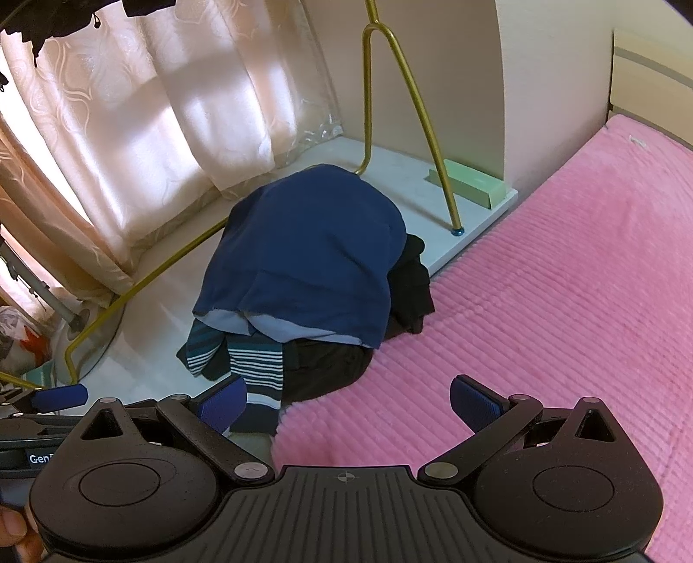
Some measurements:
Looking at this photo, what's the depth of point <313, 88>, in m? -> 0.890 meters
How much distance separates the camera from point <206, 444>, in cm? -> 6.5 centimeters
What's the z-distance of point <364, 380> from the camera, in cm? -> 42.8 centimeters
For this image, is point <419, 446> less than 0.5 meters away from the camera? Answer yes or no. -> Yes
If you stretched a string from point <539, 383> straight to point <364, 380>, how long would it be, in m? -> 0.232 meters
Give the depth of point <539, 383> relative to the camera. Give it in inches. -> 13.1 inches
